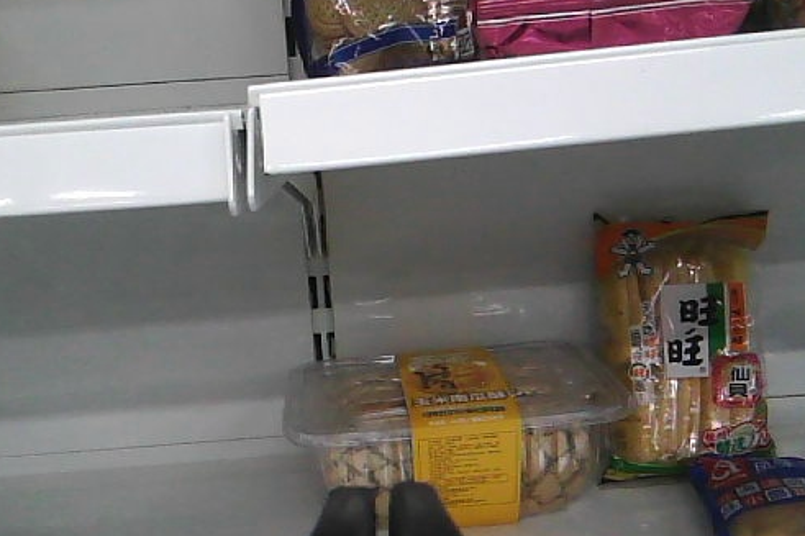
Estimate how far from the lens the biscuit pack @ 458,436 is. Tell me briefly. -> That's 53.8 cm.
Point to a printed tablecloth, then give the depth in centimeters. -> This photo doesn't show any printed tablecloth.
